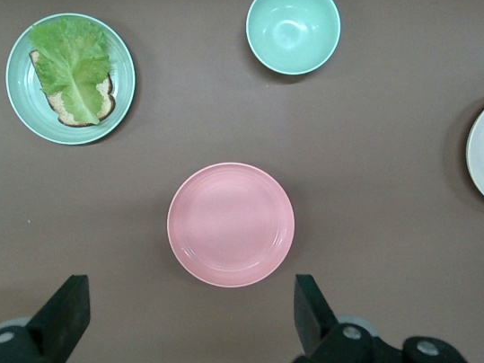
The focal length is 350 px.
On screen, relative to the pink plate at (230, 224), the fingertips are lower.
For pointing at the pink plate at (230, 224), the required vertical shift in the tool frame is down.
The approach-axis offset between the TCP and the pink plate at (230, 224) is 39.1 cm.
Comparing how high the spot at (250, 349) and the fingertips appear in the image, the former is lower.
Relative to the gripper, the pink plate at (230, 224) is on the right.
